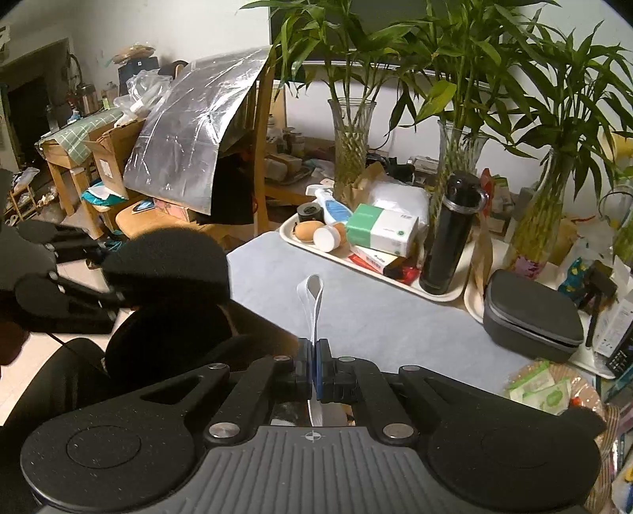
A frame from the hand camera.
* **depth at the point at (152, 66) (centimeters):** 134.5
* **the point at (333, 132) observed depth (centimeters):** 121.1
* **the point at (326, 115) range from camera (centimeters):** 118.7
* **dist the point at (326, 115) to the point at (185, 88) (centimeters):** 63.9
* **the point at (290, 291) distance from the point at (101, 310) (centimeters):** 39.9
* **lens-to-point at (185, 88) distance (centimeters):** 78.3
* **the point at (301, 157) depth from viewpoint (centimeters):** 121.4
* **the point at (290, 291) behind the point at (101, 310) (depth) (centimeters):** 38.2
